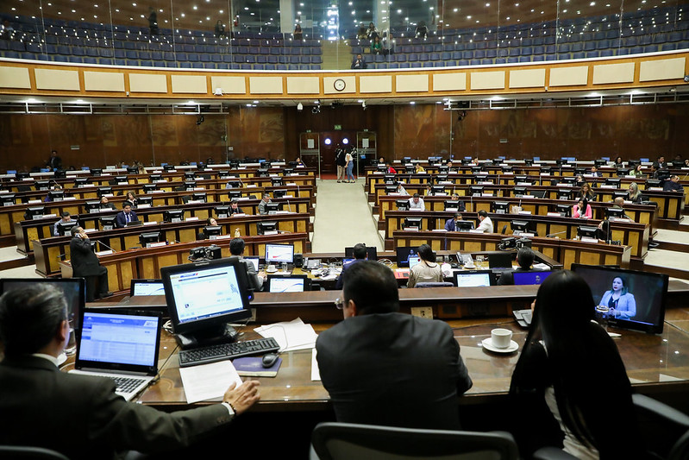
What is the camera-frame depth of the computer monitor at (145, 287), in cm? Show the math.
Opposite edges: (130, 287), (164, 287)
Physical span parallel to the image plane ≈ 30.3 cm
Span in pixels = 164 − 130 = 34 px
Focal length ≈ 480 px
Depth = focal length × physical span ÷ span in pixels = 480 × 30.3 ÷ 34 = 427.8 cm
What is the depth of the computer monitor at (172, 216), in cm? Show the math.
Opposite edges: (163, 216), (183, 215)
Physical span parallel to the image plane ≈ 38.3 cm
Span in pixels = √((183 − 163)² + (216 − 215)²) = 20 px
Depth = focal length × physical span ÷ span in pixels = 480 × 38.3 ÷ 20 = 919.2 cm
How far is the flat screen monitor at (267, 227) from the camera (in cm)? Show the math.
Opposite edges: (256, 229), (277, 226)
Physical span parallel to the image plane ≈ 37.2 cm
Span in pixels = √((277 − 256)² + (229 − 226)²) = 21 px
Depth = focal length × physical span ÷ span in pixels = 480 × 37.2 ÷ 21 = 850.3 cm
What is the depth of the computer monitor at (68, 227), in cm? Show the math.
Opposite edges: (57, 225), (77, 225)
Physical span parallel to the image plane ≈ 35.4 cm
Span in pixels = 77 − 57 = 20 px
Depth = focal length × physical span ÷ span in pixels = 480 × 35.4 ÷ 20 = 849.6 cm
